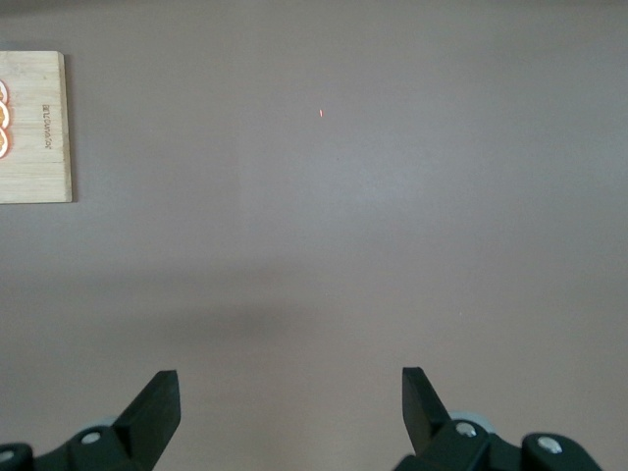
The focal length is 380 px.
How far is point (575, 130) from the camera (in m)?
0.630
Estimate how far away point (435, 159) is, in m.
0.629
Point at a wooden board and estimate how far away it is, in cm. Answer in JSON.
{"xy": [33, 134], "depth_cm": 60.0}
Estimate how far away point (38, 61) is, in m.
0.594
